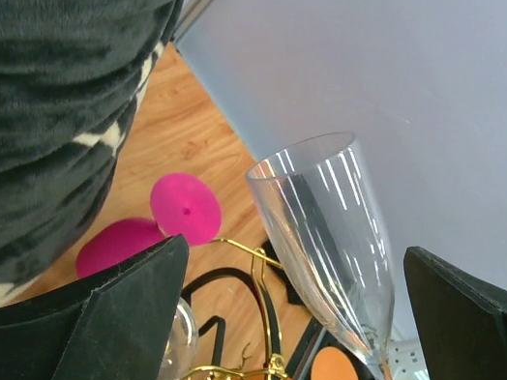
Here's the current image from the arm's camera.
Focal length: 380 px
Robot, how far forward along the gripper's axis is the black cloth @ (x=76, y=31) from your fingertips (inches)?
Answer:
3.0
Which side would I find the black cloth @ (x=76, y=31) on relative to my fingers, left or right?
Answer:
left
